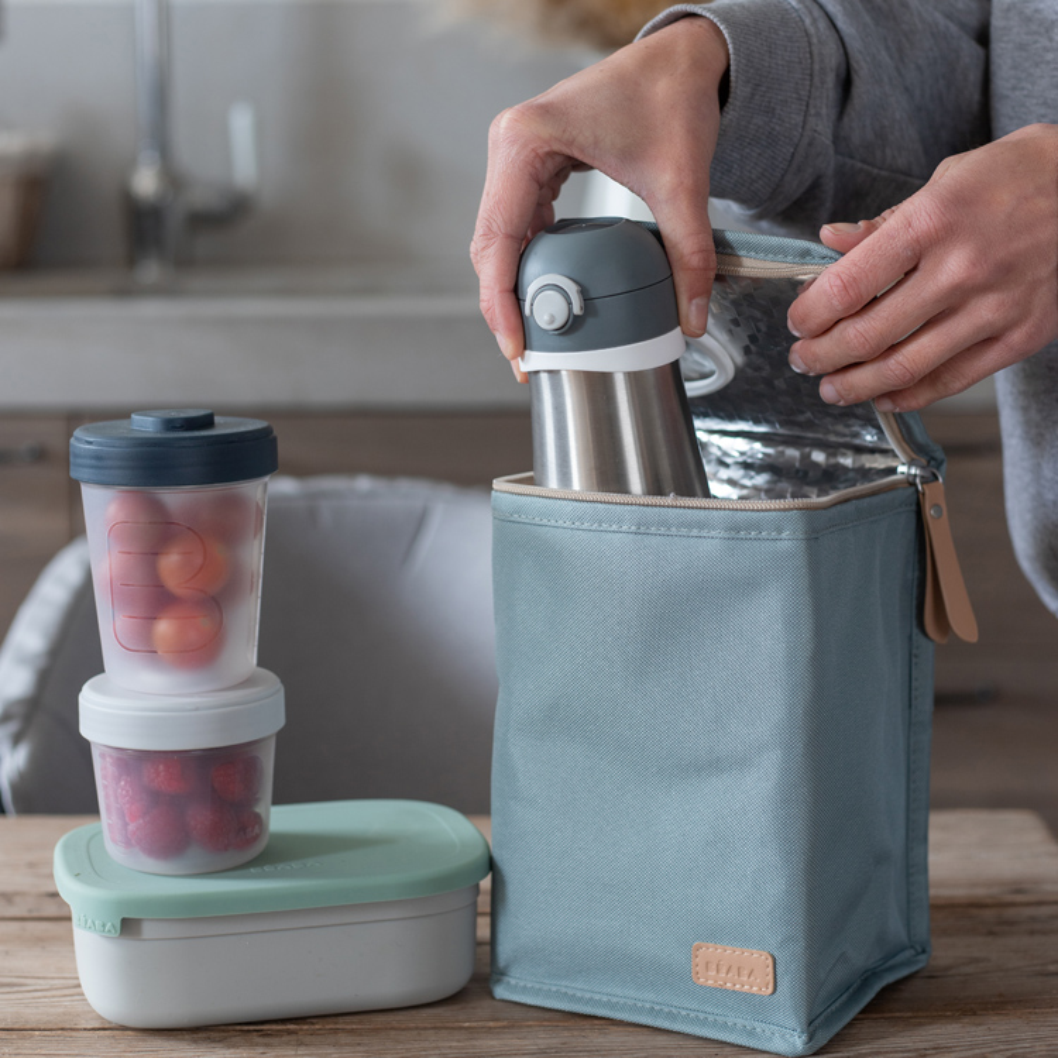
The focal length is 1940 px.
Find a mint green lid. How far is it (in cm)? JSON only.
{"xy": [288, 865], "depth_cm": 79.2}
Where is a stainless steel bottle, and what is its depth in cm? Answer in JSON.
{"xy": [605, 361], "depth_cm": 74.7}
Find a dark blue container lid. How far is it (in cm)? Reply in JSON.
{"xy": [172, 450], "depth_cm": 75.3}
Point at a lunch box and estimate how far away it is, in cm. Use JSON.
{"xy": [284, 919], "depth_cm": 77.2}
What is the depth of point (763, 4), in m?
0.848
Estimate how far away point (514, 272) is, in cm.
76.6
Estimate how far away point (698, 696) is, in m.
0.748
